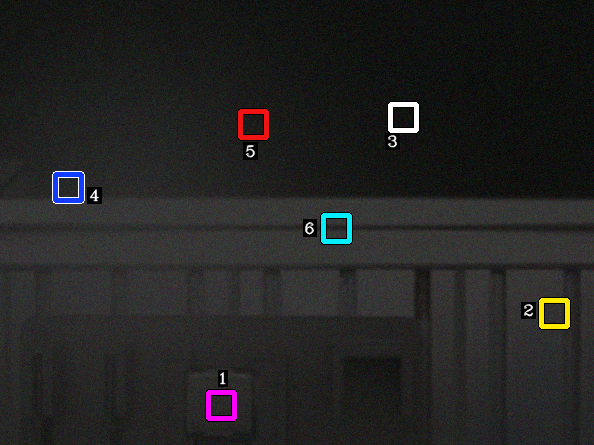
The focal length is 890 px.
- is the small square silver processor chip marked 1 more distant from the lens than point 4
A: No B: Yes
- A
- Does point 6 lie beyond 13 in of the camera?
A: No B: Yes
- B
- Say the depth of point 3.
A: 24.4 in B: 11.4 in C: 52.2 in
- C
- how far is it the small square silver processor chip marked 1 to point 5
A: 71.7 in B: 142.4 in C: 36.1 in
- C
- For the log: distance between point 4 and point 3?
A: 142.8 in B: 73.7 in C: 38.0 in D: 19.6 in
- D
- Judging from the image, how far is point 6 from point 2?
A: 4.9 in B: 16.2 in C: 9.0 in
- A
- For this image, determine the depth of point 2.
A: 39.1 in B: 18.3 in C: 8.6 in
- B
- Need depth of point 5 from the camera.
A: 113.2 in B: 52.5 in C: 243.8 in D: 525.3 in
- B
